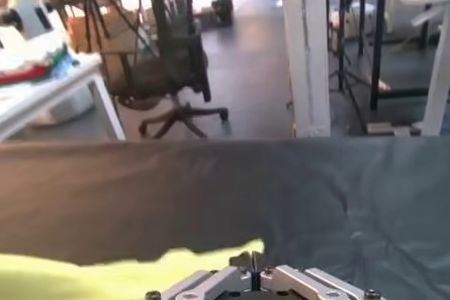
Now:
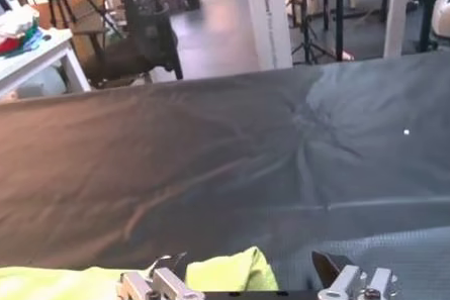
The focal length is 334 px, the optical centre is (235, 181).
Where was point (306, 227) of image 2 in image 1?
out of view
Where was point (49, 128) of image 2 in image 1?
[58, 189]
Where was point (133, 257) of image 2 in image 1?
out of view
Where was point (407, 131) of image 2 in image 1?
out of view
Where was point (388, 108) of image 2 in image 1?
out of view
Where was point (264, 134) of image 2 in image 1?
[312, 240]
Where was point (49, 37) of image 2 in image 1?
[77, 63]
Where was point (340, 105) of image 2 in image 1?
[409, 205]
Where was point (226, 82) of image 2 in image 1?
[263, 149]
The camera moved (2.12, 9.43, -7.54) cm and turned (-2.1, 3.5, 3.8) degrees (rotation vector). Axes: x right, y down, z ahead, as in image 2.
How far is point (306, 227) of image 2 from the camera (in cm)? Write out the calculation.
Same point in image 1: out of view, so can't triangulate
Estimated depth ≈ 27.4 cm
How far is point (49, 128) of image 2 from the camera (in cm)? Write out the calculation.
Same point in image 1: (58, 189)
Lens distortion: small
Without the rotation = (58, 189) rotated by (2.1, -3.5, -3.8) degrees = (32, 190)
Parallax in y = 190 − 128 = 62 px
Pixels from centre = 190 − 181 = 9 px
Depth = (focal length × move down − pixels from centre × move ahead) ÷ parallax = (334 × 9.43 − 9 × (-7.54)) ÷ 62 = (3149.62 − (-67.86)) ÷ 62 = 3217.48 ÷ 62 = 51.9 cm
